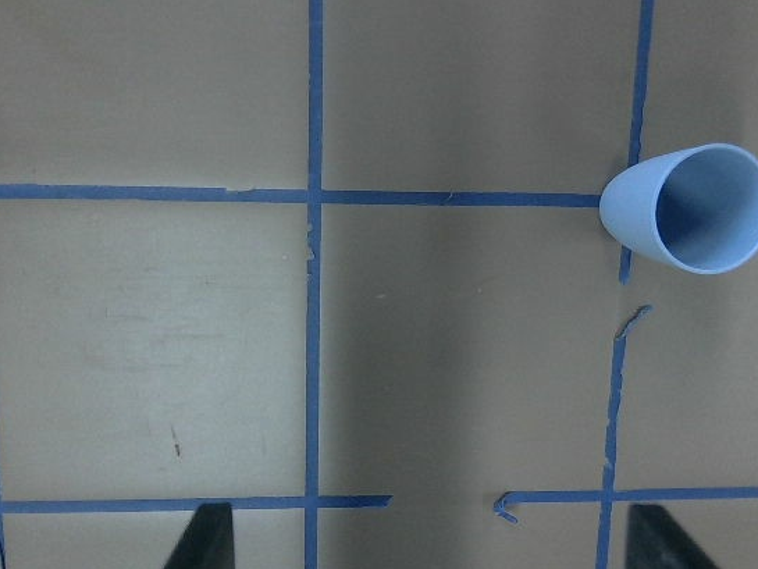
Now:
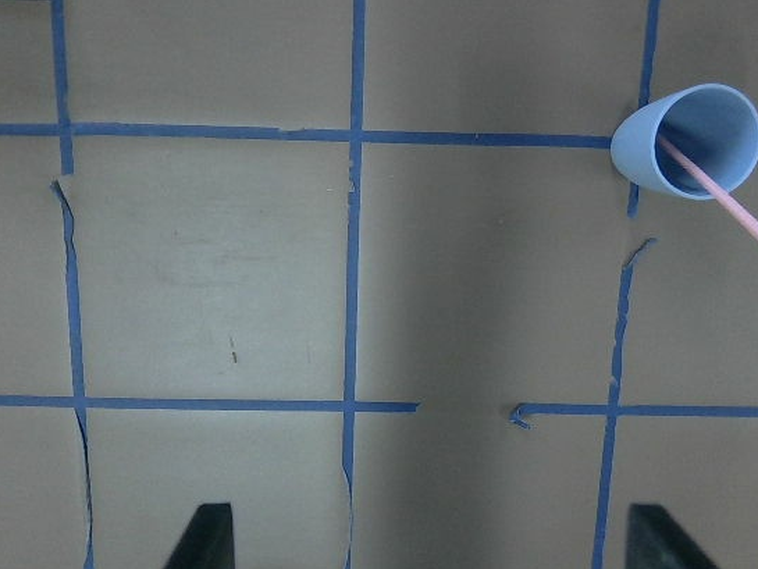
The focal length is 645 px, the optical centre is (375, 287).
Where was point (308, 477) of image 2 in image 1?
out of view
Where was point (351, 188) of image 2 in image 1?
[310, 255]
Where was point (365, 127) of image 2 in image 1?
[324, 186]
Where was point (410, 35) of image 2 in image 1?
[374, 84]
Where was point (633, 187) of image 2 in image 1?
[625, 250]
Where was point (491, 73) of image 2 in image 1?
[466, 125]
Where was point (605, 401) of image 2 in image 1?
[599, 486]
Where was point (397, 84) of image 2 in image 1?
[360, 138]
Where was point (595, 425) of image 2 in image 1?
[589, 513]
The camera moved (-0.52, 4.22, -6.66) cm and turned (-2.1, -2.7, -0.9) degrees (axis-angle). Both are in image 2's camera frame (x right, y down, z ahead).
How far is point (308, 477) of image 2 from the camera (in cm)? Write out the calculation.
In image 1: out of view, so can't triangulate
Depth ≈ 59.3 cm
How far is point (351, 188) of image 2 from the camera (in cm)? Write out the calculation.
In image 1: (310, 255)
Lens distortion: small
Without the rotation = (310, 255) rotated by (2.1, 2.7, 0.9) degrees = (341, 231)
Parallax in y = 231 - 188 = 43 px
Pixels from centre = 231 - 287 = -56 px
Depth = (focal length * move down - pixels from centre * move ahead) / parallax = (645 * 4.22 - (-56) * (-6.66)) / 43 = (2721.9 - 372.96) / 43 = 2348.94 / 43 = 54.6 cm
